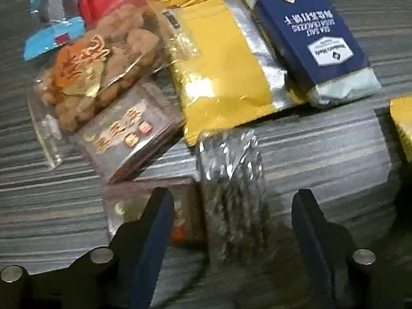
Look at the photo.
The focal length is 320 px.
Operator: How far does the blue wrapper at (51, 24) lie from the point of view of this shot?
Robot: About 17.3 centimetres
Operator: Tell me the distance between the blue wrapper at (51, 24) and the small dark box at (186, 210).
Robot: About 14.3 centimetres
Operator: Let me know the depth of the larger yellow pouch at (224, 59).
Robot: About 18.3 centimetres
Operator: Teleop here, how wide is the silver foil packet at (232, 192) so I can set the jaws?
Robot: About 3.1 centimetres
Operator: Determine the distance from the silver foil packet at (232, 192) to the larger yellow pouch at (224, 59).
Robot: About 7.8 centimetres
